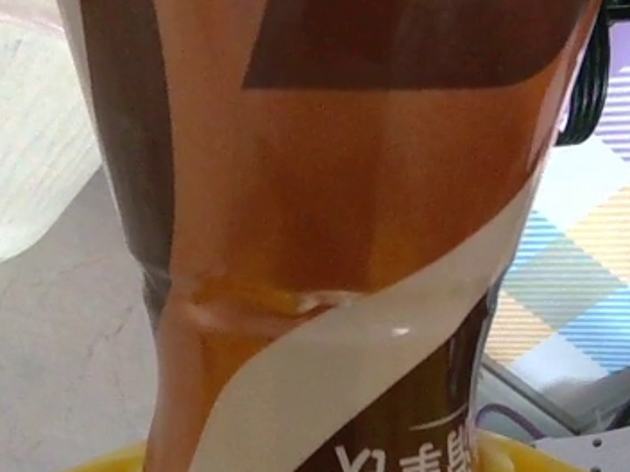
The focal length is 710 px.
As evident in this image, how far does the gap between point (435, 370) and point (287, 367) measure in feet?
0.04

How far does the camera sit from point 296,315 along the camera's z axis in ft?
0.19

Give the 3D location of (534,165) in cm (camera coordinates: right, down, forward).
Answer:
(1.9, -0.6, 6.1)

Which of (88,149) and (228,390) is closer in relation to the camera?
(228,390)

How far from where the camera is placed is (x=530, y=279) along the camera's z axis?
2.240 ft

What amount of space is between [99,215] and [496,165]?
514 millimetres

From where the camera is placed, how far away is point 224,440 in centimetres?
6.4

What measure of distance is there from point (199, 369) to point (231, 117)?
2.4cm

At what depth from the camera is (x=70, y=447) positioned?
0.41 metres

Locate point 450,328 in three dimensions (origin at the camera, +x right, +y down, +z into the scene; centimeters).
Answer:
(1.2, 0.8, 6.1)

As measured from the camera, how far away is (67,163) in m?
0.39

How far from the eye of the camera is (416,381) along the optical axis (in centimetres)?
6.2

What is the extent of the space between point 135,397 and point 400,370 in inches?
16.85

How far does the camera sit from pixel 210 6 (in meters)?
0.05

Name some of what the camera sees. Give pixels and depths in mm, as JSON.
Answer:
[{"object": "bottle", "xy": [351, 143], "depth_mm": 53}]

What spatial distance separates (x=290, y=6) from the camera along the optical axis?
0.05 metres

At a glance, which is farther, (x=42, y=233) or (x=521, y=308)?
(x=521, y=308)

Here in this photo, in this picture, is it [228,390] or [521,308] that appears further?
[521,308]
